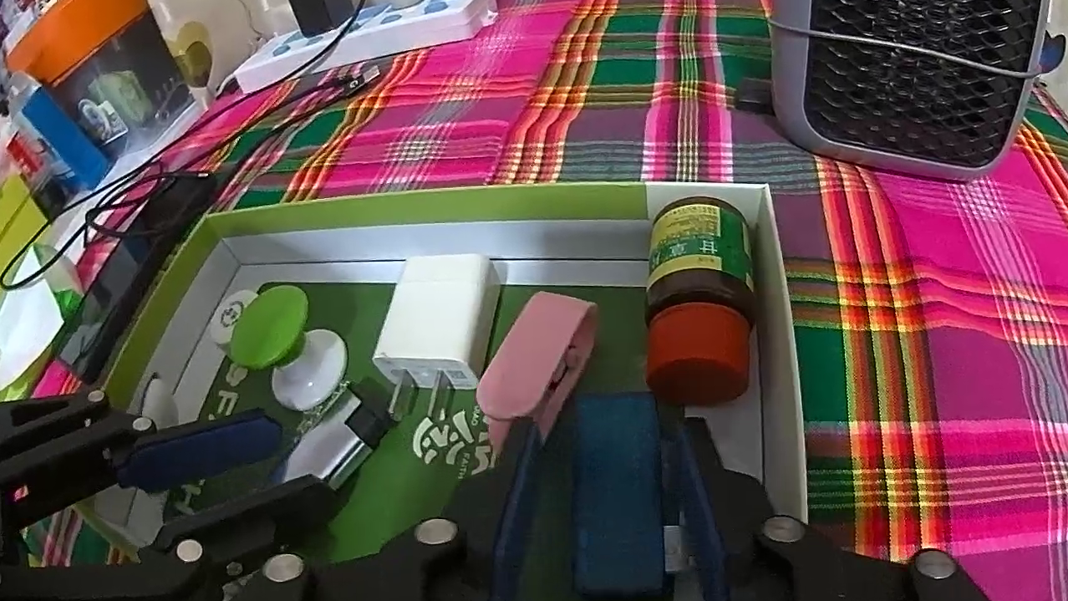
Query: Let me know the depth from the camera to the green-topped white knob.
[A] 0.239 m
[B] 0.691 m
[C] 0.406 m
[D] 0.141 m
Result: D
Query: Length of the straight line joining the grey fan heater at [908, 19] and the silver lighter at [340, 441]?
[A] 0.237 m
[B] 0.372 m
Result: A
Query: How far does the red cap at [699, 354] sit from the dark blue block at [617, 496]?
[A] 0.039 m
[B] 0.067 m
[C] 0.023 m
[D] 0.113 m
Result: A
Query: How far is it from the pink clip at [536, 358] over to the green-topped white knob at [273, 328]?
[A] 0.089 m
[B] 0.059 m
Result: A
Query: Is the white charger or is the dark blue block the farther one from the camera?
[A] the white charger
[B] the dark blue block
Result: A
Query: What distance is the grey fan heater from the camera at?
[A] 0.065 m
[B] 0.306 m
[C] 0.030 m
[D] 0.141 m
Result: D
